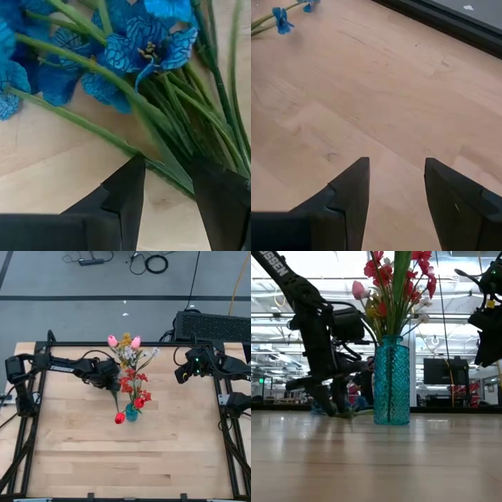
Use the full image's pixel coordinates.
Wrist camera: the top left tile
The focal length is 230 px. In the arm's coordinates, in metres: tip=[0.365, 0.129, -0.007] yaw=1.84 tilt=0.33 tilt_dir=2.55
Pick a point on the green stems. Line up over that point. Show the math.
Green stems: at (220, 127)
Where the gripper would land: (164, 167)
Error right in the picture ≈ 0.025 m
Error up in the picture ≈ 0.019 m
Picture right, in the arm's axes = (cos(yaw), sin(yaw)) = (cos(1.84), sin(1.84)) = (-0.266, 0.964)
Picture up, in the arm's axes = (-sin(yaw), cos(yaw)) = (-0.964, -0.266)
Move = error right × picture right + error up × picture up = 0.025 × (-0.266, 0.964) + 0.019 × (-0.964, -0.266) = (-0.025, 0.019) m
New position = tip + move = (0.365, 0.129) + (-0.025, 0.019) = (0.340, 0.148) m
Length of the move = √((-0.025)² + 0.019²) = 0.031 m
Lined up before the move (within 0.02 m)? 0.031 ≥ 0.02, so no
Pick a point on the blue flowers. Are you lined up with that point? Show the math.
Blue flowers: at (127, 52)
Where the gripper would land: (164, 167)
Error right in the picture ≈ -0.021 m
Error up in the picture ≈ 0.049 m
Picture right, in the arm's axes = (cos(yaw), sin(yaw)) = (cos(1.84), sin(1.84)) = (-0.266, 0.964)
Picture up, in the arm's axes = (-sin(yaw), cos(yaw)) = (-0.964, -0.266)
Move = error right × picture right + error up × picture up = -0.021 × (-0.266, 0.964) + 0.049 × (-0.964, -0.266) = (-0.042, -0.033) m
New position = tip + move = (0.365, 0.129) + (-0.042, -0.033) = (0.323, 0.096) m
Length of the move = √((-0.042)² + (-0.033)²) = 0.053 m
Lined up (within 0.02 m)? 0.053 ≥ 0.02, so no
